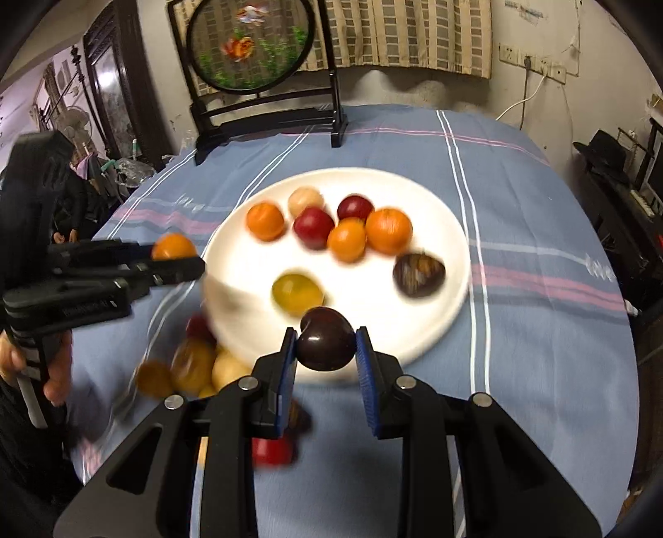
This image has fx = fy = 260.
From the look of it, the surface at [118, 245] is 14.7 centimetres from the camera.
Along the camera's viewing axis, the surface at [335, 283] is 23.3 centimetres out.
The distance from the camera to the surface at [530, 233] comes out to 22.5 centimetres.
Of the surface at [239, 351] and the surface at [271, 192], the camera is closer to the surface at [239, 351].
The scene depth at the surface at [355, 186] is 30.1 centimetres.
